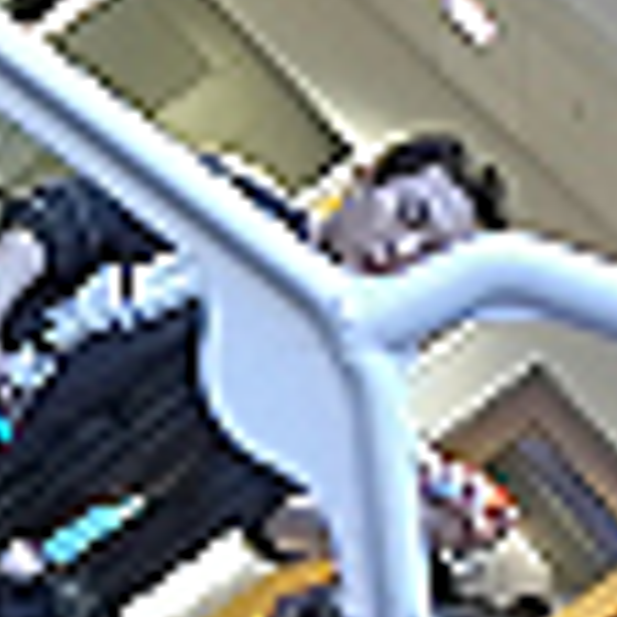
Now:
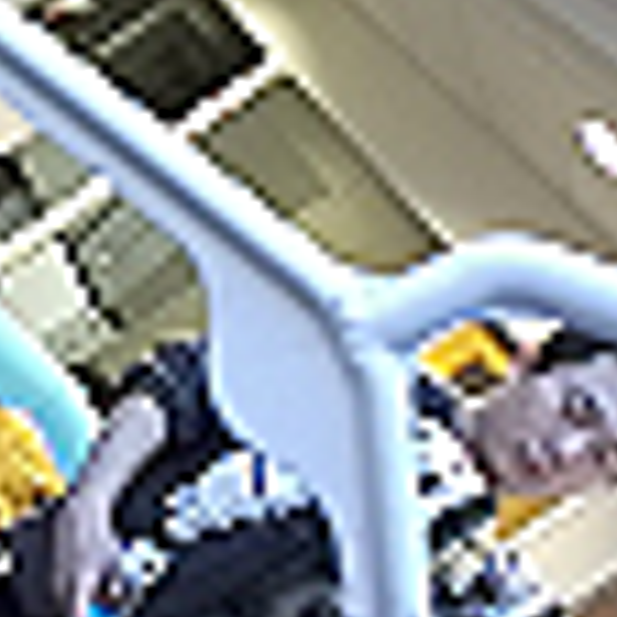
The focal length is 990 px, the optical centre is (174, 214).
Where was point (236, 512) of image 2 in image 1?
[111, 319]
